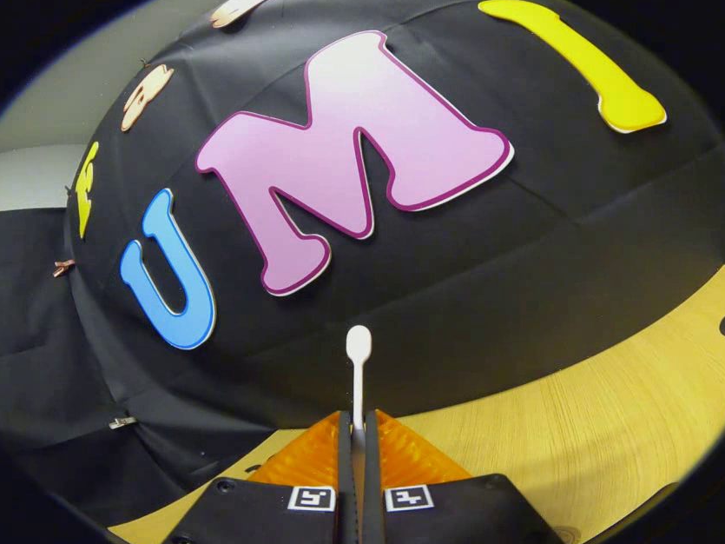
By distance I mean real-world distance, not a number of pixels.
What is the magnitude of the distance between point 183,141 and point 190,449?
98.6 centimetres

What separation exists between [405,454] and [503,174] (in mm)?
325

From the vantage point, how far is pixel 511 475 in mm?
182

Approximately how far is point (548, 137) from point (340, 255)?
32.9cm

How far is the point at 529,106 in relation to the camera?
23.9 cm

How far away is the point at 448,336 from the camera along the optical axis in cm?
36.6

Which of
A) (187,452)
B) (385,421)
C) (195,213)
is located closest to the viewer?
(385,421)

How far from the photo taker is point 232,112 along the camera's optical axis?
338 mm

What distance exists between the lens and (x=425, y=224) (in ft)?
1.08

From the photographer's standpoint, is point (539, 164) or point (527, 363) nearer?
point (539, 164)

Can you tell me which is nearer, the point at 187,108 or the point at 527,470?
the point at 527,470

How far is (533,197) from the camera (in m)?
0.28

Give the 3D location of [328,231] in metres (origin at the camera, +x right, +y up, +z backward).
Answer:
(-0.044, 0.061, -0.365)

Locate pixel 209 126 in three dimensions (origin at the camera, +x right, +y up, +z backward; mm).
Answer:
(-248, 282, -355)

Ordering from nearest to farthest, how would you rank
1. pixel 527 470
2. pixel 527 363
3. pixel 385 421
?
1. pixel 385 421
2. pixel 527 470
3. pixel 527 363

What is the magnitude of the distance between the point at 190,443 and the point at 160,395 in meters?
0.20

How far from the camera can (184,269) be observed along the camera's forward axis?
1.470ft

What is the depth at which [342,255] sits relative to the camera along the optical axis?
1.218 ft

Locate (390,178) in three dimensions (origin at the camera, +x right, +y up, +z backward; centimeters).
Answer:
(3.5, 12.9, -32.0)

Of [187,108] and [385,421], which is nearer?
[385,421]

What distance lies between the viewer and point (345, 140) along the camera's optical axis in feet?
1.04

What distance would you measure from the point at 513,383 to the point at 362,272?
0.31 m

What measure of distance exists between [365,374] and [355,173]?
34.6 cm
